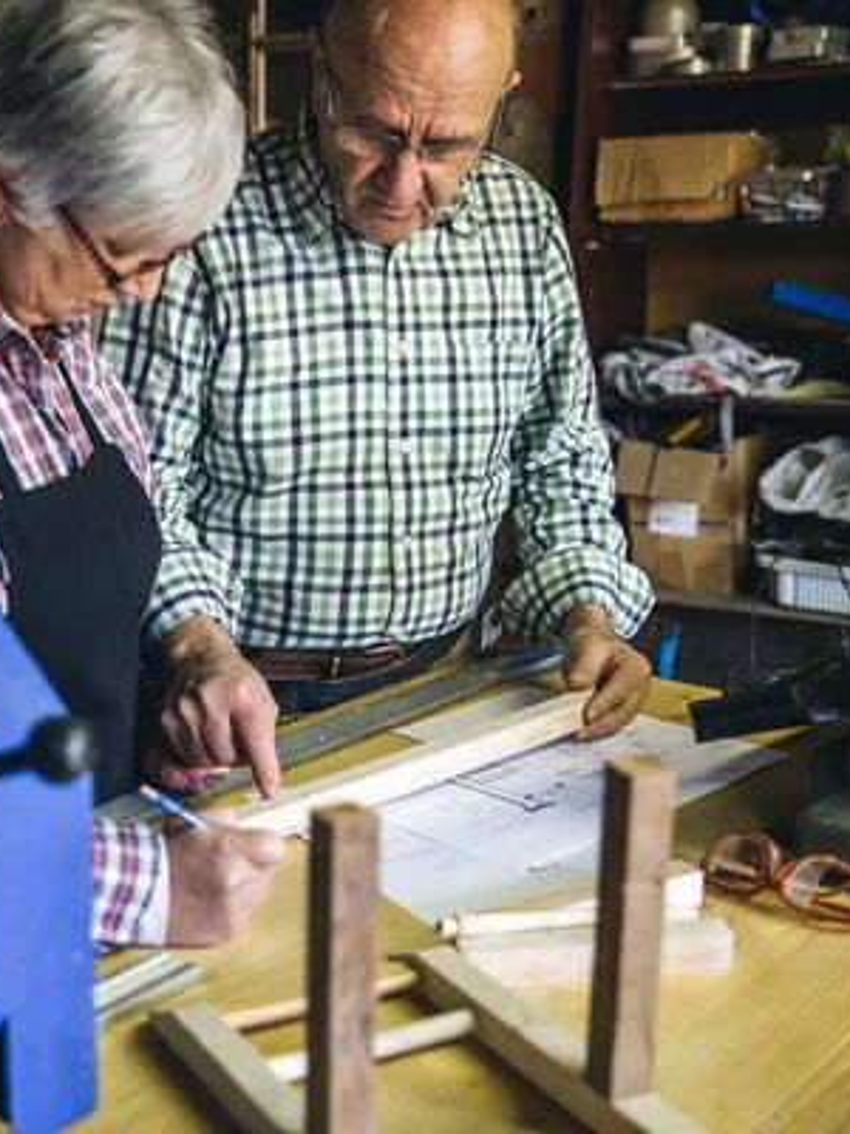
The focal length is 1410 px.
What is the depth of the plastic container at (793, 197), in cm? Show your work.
Edge pixels: (739, 195), (831, 193)
Real size ≈ 23.8 cm
Size in pixels = √((831 − 739)² + (195 − 193)²) = 92 px
Distance from the camera = focal length × real size ÷ size in pixels = 1410 × 23.8 ÷ 92 = 364.8 cm
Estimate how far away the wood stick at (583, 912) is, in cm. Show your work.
Edge pixels: (434, 924), (703, 895)
Real size ≈ 23.4 cm
Size in pixels = √((703 − 434)² + (924 − 895)²) = 271 px
Distance from the camera = focal length × real size ÷ size in pixels = 1410 × 23.4 ÷ 271 = 121.7 cm
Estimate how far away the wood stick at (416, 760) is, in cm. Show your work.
Edge pixels: (241, 828), (585, 709)
Real size ≈ 40.5 cm
Size in pixels = √((585 − 241)² + (828 − 709)²) = 364 px
Distance from the camera = focal length × real size ÷ size in pixels = 1410 × 40.5 ÷ 364 = 156.9 cm
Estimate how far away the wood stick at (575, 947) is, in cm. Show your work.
Edge pixels: (472, 965), (734, 940)
Real size ≈ 22.1 cm
Size in pixels = √((734 − 472)² + (965 − 940)²) = 263 px
Distance from the camera = focal length × real size ÷ size in pixels = 1410 × 22.1 ÷ 263 = 118.5 cm
